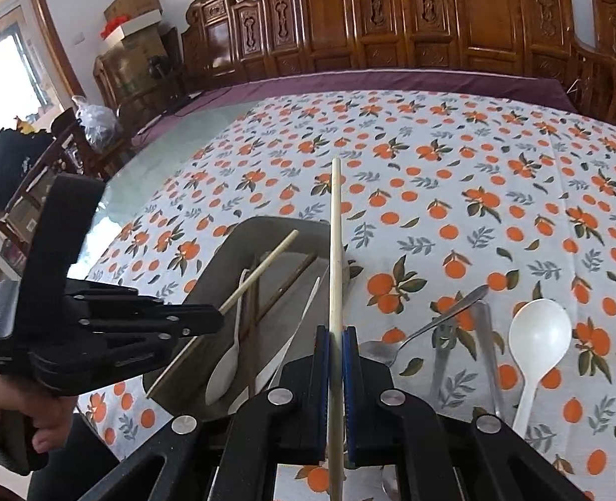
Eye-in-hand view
Operator: Work out whether the purple cover @ (387, 80) or the tablecloth @ (562, 203) is the more distant one.
Robot: The purple cover.
Operator: What's the range from the camera to the point at (159, 307), in cm?
Robot: About 20.3 centimetres.
Operator: Any idea how far the purple cover @ (387, 80) is from the tablecloth @ (562, 203), in cm?
Robot: About 91.3 centimetres.
